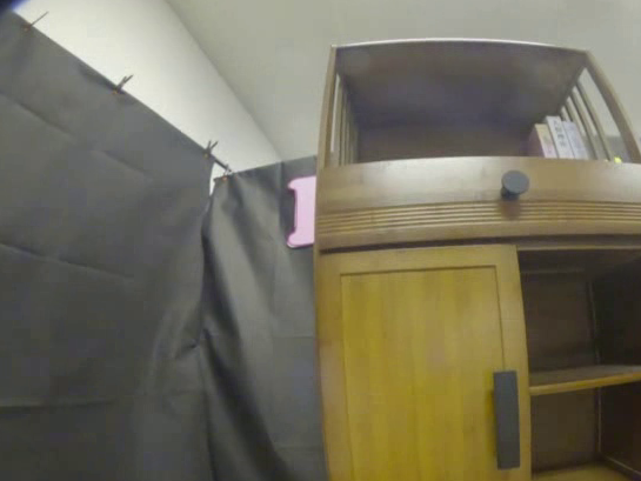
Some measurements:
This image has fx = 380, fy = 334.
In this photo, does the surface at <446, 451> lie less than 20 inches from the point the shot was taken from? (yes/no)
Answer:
yes
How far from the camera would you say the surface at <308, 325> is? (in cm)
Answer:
Depth: 121.4 centimetres.
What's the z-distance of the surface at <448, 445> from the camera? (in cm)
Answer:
It's 36.1 centimetres away.
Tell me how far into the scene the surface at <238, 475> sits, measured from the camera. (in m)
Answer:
1.041 metres from the camera.
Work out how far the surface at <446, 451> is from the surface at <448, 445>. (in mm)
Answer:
Approximately 9 millimetres.
